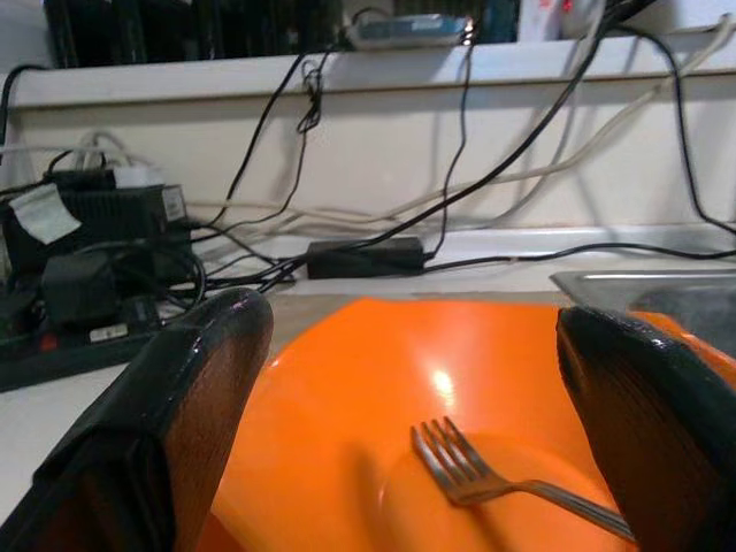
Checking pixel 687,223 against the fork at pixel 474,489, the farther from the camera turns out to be pixel 687,223.
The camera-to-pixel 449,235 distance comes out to 58 cm.
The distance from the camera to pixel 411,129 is 54 cm.
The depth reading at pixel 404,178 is 56 cm.
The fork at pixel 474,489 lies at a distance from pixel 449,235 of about 41 cm.
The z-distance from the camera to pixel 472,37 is 49 cm.
